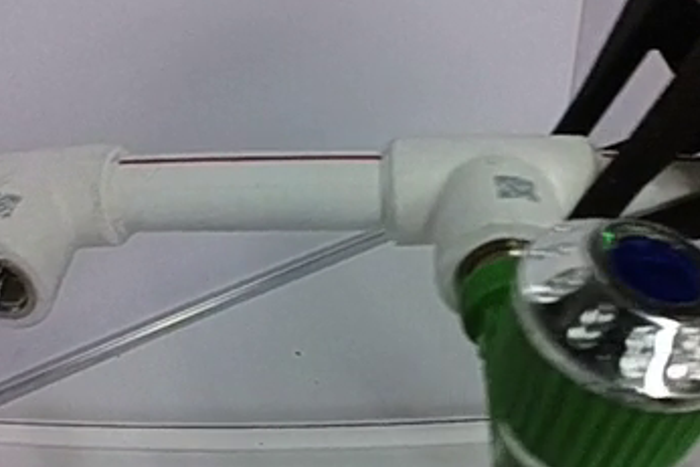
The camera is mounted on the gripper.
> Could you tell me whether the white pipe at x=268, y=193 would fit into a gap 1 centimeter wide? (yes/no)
no
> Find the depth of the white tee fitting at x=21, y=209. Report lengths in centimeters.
The white tee fitting at x=21, y=209 has a depth from the camera of 17.7 centimeters.
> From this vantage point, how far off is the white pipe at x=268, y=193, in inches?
The white pipe at x=268, y=193 sits 7.7 inches from the camera.
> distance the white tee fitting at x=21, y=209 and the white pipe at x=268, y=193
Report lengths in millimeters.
From the white tee fitting at x=21, y=209 to the white pipe at x=268, y=193 it is 75 millimeters.
